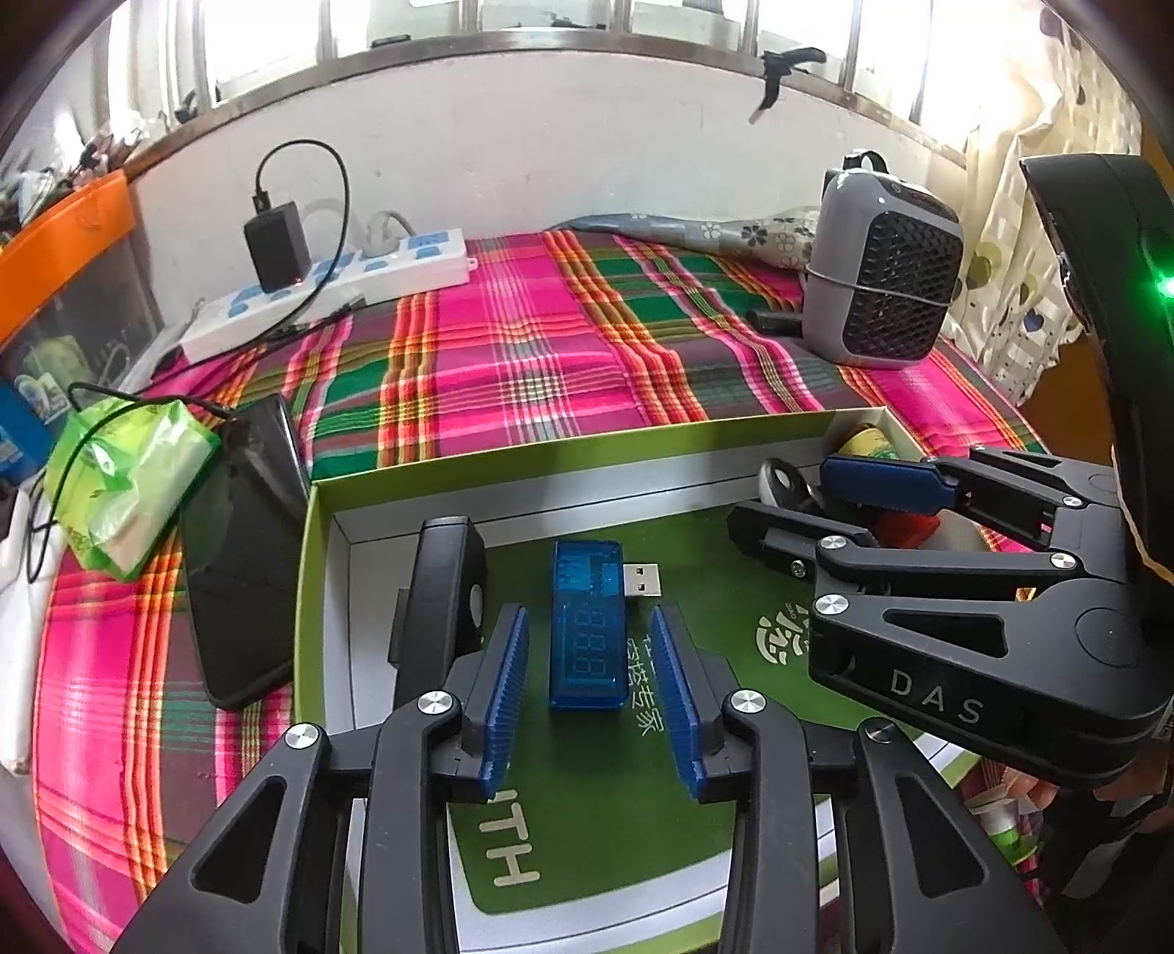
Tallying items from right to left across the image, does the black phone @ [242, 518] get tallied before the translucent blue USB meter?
no
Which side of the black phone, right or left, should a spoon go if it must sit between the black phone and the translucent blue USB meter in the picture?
right
